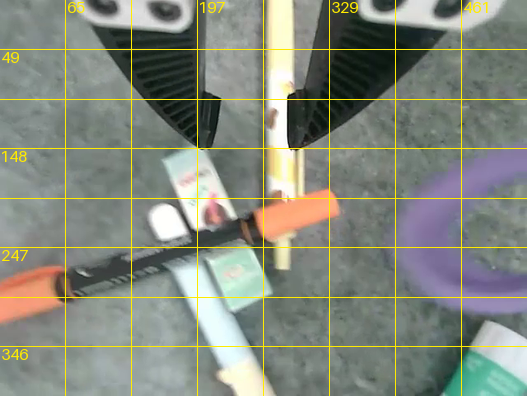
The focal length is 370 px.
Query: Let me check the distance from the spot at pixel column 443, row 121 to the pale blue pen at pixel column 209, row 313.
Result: 12.1 cm
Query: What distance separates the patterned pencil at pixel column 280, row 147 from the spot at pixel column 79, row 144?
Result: 8.3 cm
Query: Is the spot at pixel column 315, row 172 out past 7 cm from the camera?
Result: yes
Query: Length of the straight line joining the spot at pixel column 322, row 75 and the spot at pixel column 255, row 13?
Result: 8.2 cm
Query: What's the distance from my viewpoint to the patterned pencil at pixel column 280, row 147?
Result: 14.1 cm
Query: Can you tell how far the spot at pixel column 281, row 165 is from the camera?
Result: 14.0 cm
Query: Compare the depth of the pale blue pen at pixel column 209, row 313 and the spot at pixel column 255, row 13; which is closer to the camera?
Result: the pale blue pen at pixel column 209, row 313
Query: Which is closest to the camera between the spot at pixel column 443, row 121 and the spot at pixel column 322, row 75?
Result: the spot at pixel column 322, row 75
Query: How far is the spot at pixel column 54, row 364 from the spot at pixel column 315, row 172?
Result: 12.6 cm
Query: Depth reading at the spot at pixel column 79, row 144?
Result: 15.2 cm
